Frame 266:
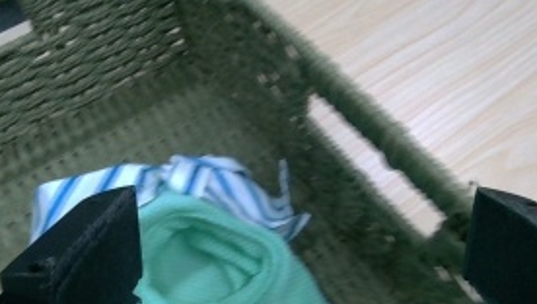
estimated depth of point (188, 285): 22 cm
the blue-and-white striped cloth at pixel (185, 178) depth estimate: 22 cm
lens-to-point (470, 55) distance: 33 cm
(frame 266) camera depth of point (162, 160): 28 cm
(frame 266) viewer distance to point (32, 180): 28 cm
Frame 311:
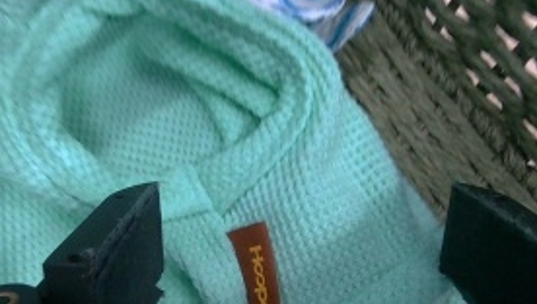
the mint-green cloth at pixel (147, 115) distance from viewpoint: 11 cm
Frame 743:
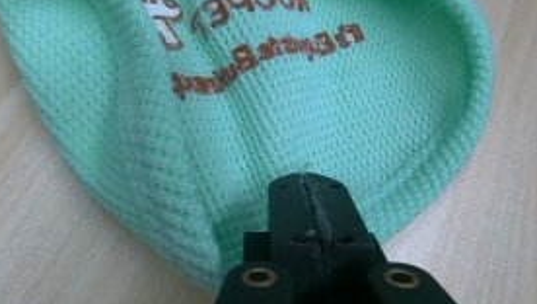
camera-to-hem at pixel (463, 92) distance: 13 cm
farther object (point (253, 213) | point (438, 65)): Point (438, 65)
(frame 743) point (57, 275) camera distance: 10 cm
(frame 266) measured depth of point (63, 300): 6 cm
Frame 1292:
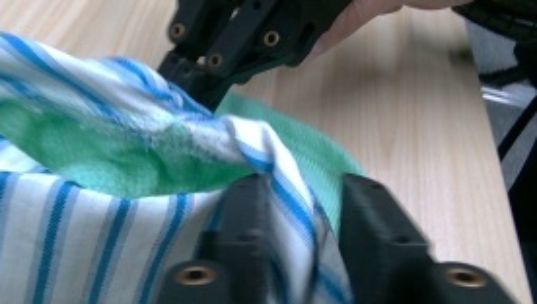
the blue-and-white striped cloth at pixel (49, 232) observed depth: 10 cm
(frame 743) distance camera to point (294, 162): 10 cm
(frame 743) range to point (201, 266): 8 cm
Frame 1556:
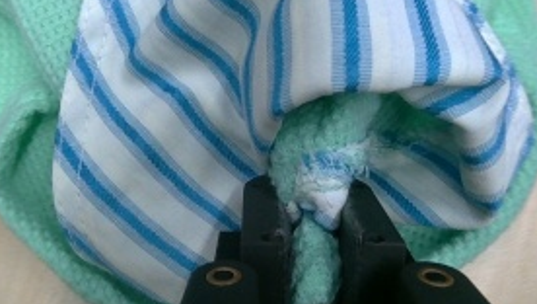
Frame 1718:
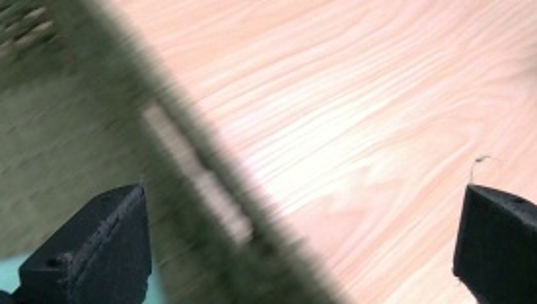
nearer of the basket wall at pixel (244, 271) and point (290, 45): The basket wall at pixel (244, 271)
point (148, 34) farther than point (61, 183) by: 9 cm
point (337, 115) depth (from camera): 31 cm
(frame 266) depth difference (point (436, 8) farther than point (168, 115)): 6 cm
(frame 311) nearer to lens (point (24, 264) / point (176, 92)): Point (24, 264)
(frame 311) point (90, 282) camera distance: 6 cm
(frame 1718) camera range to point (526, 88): 36 cm
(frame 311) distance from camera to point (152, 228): 9 cm
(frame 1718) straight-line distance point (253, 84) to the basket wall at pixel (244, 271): 17 cm
